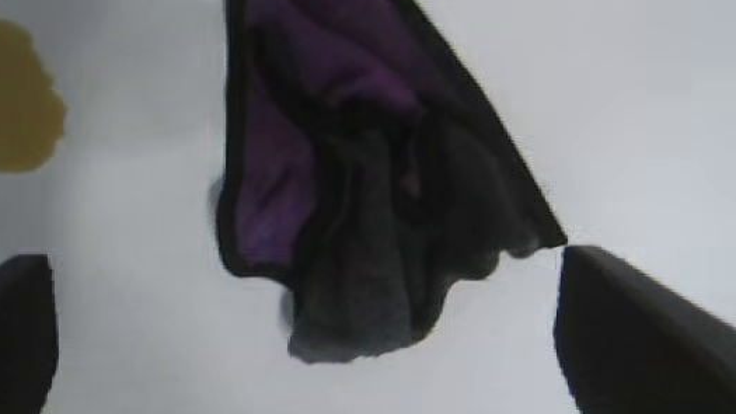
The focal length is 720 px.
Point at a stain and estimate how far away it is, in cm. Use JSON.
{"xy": [11, 112], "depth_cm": 28.4}
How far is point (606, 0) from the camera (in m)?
0.267
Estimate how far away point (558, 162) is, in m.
0.271
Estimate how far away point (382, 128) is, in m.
0.271
